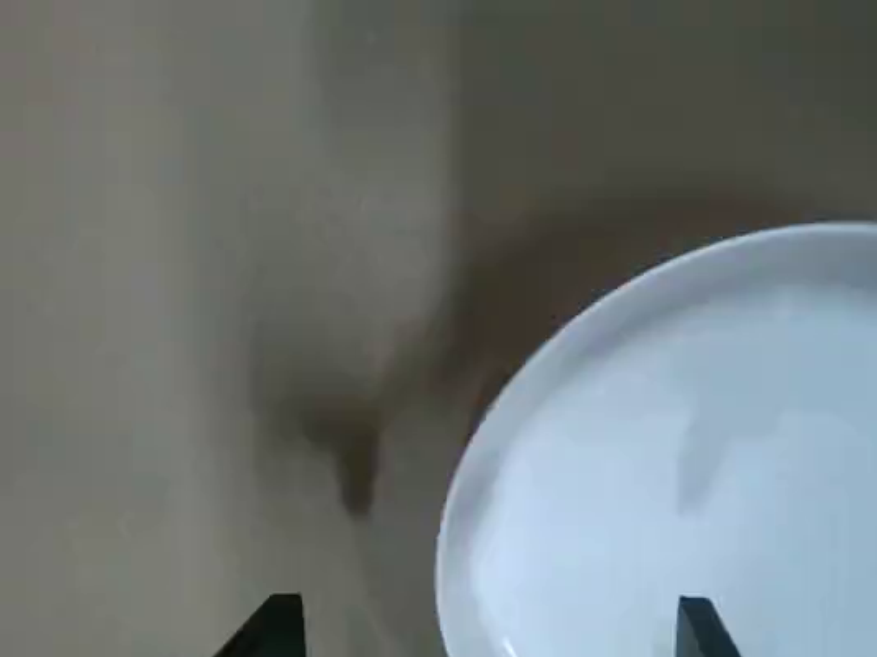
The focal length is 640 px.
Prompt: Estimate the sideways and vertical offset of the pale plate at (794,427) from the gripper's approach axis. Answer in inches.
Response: Right by 3.2 inches and up by 1.6 inches.

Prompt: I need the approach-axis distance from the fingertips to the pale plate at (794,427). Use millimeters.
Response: About 27 millimeters.

